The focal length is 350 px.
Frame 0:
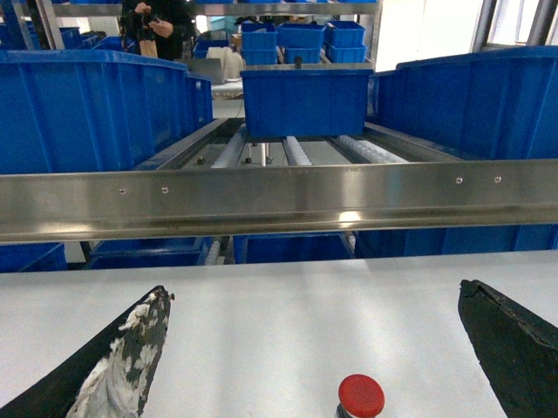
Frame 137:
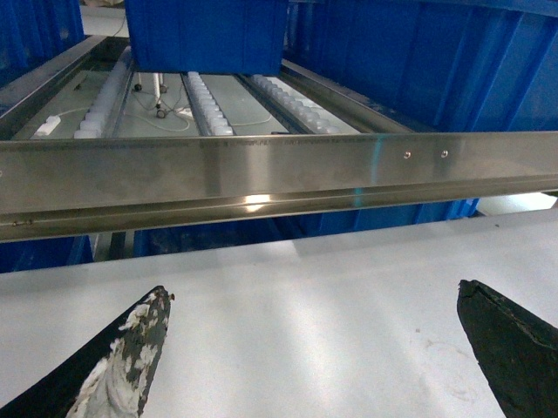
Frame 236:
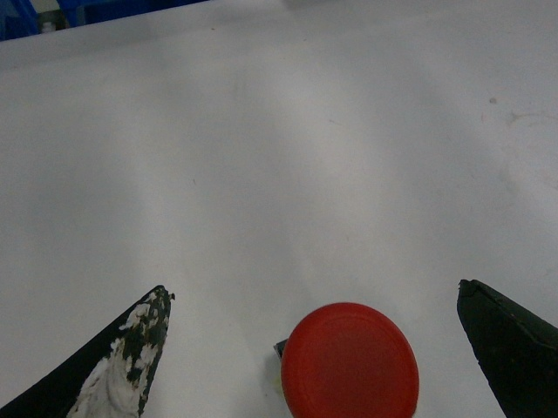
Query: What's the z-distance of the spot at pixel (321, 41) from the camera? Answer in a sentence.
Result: The range from the camera to the spot at pixel (321, 41) is 0.259 m.
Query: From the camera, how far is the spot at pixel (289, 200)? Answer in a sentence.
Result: The distance from the camera to the spot at pixel (289, 200) comes out to 0.196 m.
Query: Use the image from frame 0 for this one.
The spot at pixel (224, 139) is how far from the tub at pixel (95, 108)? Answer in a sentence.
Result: Between the tub at pixel (95, 108) and the spot at pixel (224, 139), the distance is 0.612 m.
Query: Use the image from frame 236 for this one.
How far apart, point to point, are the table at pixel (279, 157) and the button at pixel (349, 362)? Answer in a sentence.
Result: A straight line from the table at pixel (279, 157) to the button at pixel (349, 362) would be 0.140 m long.
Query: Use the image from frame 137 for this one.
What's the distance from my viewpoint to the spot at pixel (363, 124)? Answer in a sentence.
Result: The z-distance from the camera to the spot at pixel (363, 124) is 0.528 m.
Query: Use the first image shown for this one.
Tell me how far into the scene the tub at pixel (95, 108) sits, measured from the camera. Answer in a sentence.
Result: Measured from the camera, the tub at pixel (95, 108) is 0.439 m away.
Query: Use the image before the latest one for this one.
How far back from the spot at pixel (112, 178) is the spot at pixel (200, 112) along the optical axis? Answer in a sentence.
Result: From the camera, the spot at pixel (200, 112) is more distant than the spot at pixel (112, 178) by 0.233 m.
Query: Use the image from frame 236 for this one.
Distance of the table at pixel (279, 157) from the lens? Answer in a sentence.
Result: The table at pixel (279, 157) has a depth from the camera of 0.210 m.
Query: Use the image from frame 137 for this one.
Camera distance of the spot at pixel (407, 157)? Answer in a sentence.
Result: By my estimate, the spot at pixel (407, 157) is 0.414 m from the camera.
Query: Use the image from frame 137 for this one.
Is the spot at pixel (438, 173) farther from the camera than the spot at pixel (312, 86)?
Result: nope
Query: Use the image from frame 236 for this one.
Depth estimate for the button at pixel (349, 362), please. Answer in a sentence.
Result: The button at pixel (349, 362) lies at roughly 0.093 m from the camera.
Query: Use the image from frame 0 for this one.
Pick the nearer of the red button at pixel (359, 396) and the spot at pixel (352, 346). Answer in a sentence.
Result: Of the two, the red button at pixel (359, 396) and the spot at pixel (352, 346), the one nearest the camera is the red button at pixel (359, 396).
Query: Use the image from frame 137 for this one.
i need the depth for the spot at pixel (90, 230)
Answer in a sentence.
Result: In camera coordinates, the spot at pixel (90, 230) has a depth of 0.340 m.
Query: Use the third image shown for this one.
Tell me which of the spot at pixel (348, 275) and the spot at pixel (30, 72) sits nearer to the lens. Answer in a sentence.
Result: Of the spot at pixel (348, 275) and the spot at pixel (30, 72), the one in front from the camera's view is the spot at pixel (348, 275).
